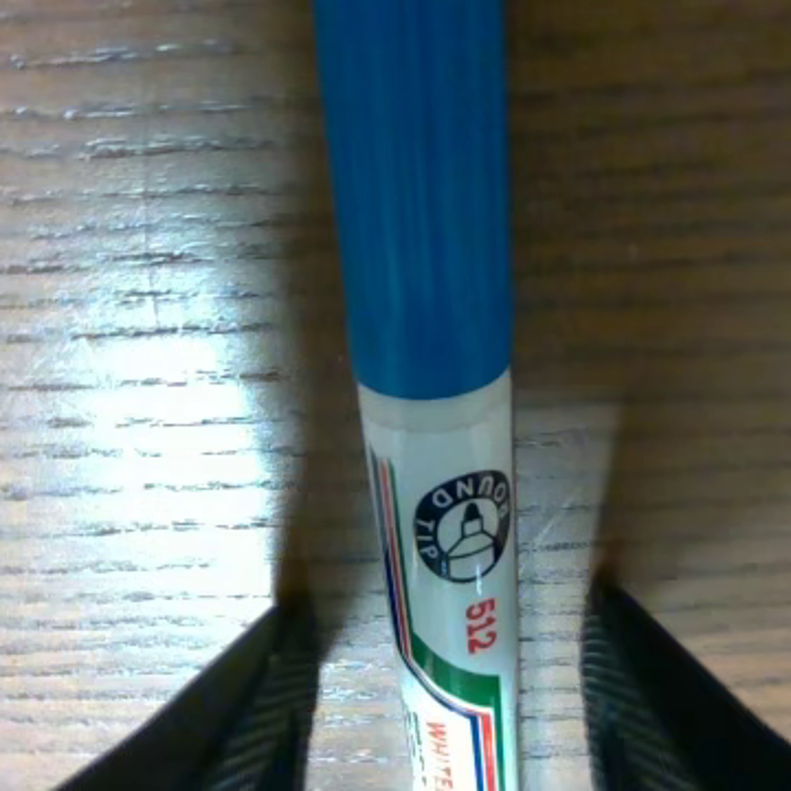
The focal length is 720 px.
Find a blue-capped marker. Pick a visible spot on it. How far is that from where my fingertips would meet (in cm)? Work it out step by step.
Where the fingertips would meet: at (440, 654), depth ≈ 9.5 cm
Blue-capped marker: at (411, 53), depth ≈ 5.1 cm
Ahead = object depth − fingertip depth = 5.1 − 9.5 = -4.4 cm
Right of the fingertips ≈ -0.2 cm
Down from the fingertips ≈ -5.9 cm
Total distance = √(ahead² + right² + down²) = √((-4.4)² + (-0.2)² + (-5.9)²) = 7.4 cm
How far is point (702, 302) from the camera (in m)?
0.074
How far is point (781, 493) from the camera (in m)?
0.086
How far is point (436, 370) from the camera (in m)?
0.061
